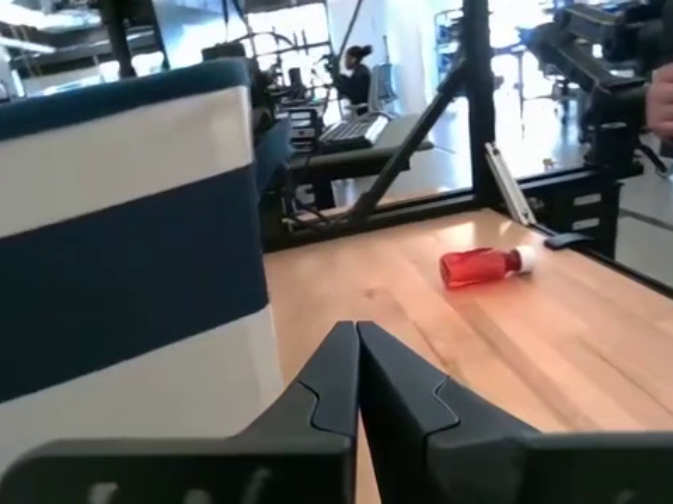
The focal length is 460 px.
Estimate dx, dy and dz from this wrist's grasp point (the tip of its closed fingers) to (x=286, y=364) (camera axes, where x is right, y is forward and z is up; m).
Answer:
(-0.051, 0.322, -0.088)

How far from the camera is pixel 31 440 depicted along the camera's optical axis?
161 millimetres

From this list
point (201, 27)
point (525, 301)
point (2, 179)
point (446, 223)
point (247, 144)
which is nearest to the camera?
point (2, 179)

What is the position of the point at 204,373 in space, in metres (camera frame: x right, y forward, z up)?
(-0.052, 0.176, -0.048)

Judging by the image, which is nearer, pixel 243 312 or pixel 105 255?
pixel 105 255

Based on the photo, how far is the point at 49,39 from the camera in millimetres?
3836

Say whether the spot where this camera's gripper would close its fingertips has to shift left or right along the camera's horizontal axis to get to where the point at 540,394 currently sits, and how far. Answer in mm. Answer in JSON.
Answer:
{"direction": "right", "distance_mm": 149}

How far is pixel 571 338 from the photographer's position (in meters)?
0.406

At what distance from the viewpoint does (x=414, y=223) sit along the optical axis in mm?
751

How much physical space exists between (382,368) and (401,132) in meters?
1.188

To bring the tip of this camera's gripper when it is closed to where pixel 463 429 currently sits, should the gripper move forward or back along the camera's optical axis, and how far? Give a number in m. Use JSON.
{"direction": "back", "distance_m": 0.051}

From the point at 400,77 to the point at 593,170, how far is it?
3237 mm

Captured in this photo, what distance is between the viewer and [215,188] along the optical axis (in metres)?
0.152

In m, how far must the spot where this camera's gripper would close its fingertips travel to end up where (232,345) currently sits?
0.082

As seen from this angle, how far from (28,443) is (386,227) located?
63.2 cm

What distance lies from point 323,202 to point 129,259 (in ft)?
3.130

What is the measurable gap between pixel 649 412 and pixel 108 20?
130.1 cm

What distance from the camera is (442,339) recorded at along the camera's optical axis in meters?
0.432

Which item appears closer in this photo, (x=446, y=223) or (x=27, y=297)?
(x=27, y=297)

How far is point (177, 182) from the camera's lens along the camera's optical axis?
145mm

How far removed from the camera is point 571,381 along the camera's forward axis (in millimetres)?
354

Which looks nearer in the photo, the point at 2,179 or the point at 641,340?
the point at 2,179

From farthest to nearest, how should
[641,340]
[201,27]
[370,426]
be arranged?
[201,27], [641,340], [370,426]

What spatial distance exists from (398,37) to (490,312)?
367.2 centimetres

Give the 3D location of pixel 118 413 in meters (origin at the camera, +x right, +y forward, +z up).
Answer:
(-0.084, 0.169, -0.063)

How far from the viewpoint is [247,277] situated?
0.170 meters

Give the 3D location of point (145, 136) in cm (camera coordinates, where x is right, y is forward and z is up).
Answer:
(-5.9, 13.6, 3.6)
